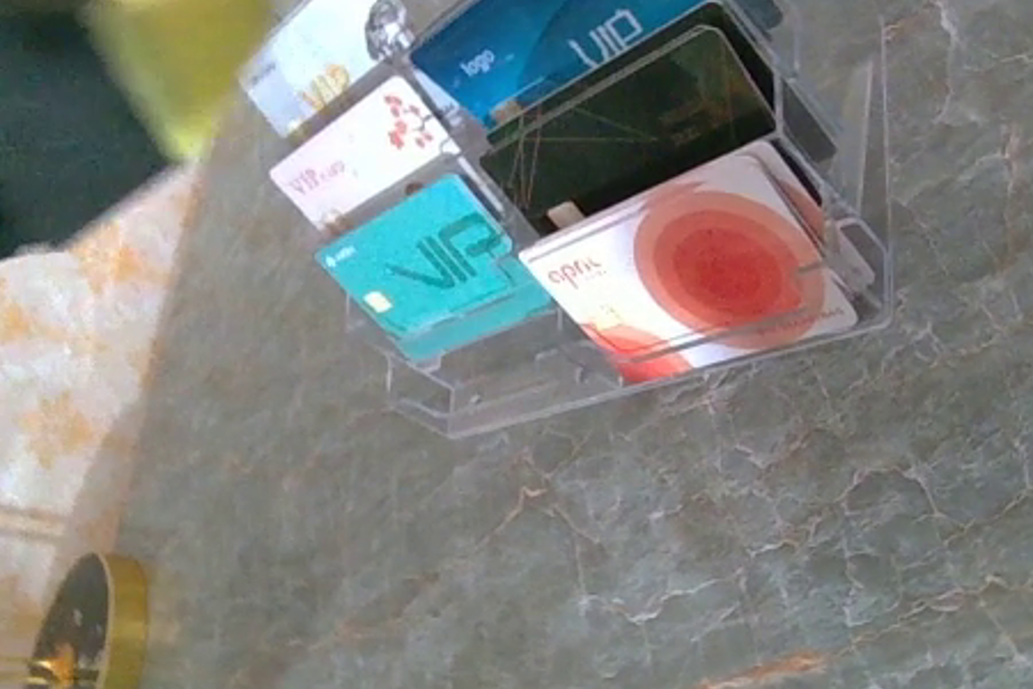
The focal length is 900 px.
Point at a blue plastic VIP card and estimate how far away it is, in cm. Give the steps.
Location: (432, 269)
Edges: (391, 209), (471, 341)
Size in pixels = sqrt((471 - 391)^2 + (341 - 209)^2) = 154 px
Real size: about 5.4 cm
Distance from the camera = focal length * real size / size in pixels = 900 * 5.4 / 154 = 31.6 cm
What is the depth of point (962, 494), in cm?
21.4
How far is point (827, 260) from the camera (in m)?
0.232
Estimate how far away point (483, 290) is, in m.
0.307
